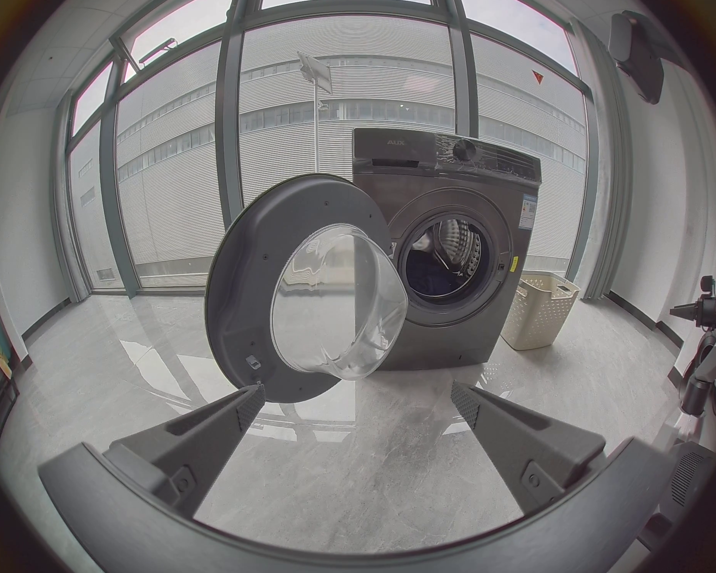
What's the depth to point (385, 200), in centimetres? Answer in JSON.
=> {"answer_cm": 49.7}
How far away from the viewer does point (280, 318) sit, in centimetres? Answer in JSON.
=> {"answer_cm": 28.2}
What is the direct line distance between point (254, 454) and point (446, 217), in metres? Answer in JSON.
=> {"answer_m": 0.901}
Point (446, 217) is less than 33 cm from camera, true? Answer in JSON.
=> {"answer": false}
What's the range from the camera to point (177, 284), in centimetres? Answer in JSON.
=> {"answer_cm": 141.0}
